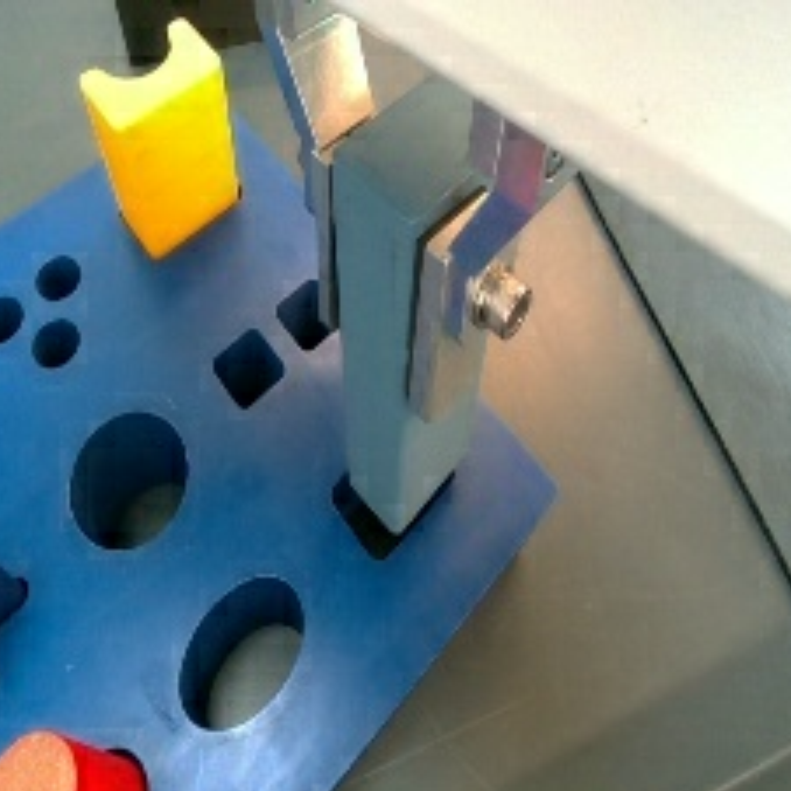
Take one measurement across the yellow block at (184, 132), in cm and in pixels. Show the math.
Actual size ≈ 5.1 cm
Opposite edges: (107, 158), (230, 118)
Apparent size = √((230 - 107)² + (158 - 118)²) = 129 px
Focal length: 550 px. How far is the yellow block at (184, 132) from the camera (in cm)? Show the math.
Distance = focal length · actual size / apparent size = 550 · 5.1 / 129 = 21.7 cm
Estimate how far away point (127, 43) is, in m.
0.35
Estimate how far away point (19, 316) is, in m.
0.23
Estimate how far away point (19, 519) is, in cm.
19.6
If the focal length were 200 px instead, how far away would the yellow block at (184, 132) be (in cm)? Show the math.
Distance = focal length · actual size / apparent size = 200 · 5.1 / 129 = 7.9 cm
